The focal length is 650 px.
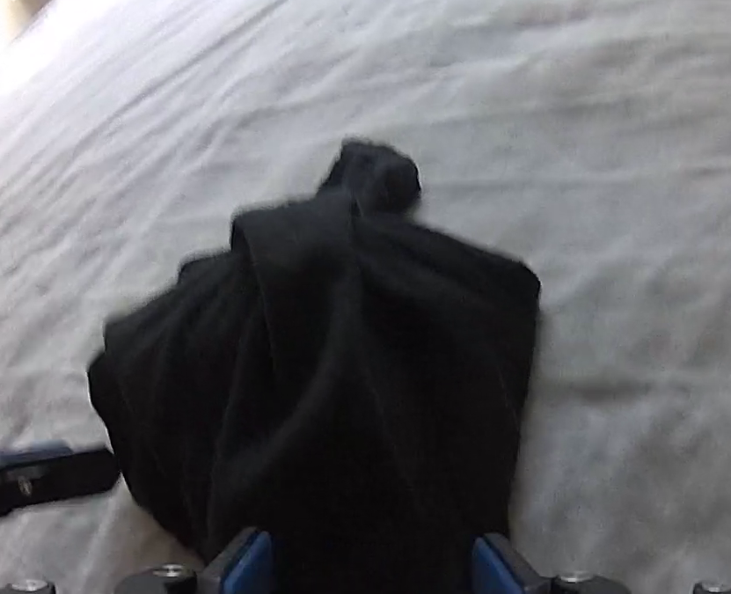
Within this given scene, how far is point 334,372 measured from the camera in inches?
6.51

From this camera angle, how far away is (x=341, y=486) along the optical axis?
0.160 meters

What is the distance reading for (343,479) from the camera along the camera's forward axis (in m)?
0.160

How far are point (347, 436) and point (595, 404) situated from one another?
0.100 meters

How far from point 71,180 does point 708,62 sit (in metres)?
0.517

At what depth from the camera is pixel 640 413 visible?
0.672 ft

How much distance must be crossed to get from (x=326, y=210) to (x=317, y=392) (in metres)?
0.071

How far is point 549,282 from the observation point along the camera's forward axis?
25.9 centimetres

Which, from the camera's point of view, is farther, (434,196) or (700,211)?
(434,196)

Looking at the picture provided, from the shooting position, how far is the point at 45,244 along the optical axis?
49.6cm

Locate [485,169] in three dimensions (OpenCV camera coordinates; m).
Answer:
(0.060, -0.065, 0.323)

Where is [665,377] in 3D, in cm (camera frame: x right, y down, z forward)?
(10.4, 2.5, 21.0)

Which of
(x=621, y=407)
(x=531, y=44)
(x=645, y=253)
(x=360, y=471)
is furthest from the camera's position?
(x=531, y=44)

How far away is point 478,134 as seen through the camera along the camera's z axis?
346 millimetres

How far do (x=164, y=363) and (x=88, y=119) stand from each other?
56.4 centimetres

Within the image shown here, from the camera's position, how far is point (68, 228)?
0.491 metres

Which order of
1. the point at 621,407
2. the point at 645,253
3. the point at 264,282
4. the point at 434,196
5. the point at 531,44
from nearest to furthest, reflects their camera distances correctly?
1. the point at 264,282
2. the point at 621,407
3. the point at 645,253
4. the point at 434,196
5. the point at 531,44

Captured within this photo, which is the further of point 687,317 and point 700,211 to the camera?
point 700,211

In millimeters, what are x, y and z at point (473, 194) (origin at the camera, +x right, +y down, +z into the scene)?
(52, -50, 314)

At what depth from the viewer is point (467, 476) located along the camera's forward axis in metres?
0.172

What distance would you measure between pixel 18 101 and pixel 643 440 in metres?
1.033

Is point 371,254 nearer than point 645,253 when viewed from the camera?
Yes

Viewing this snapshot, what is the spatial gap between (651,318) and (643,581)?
3.94 inches
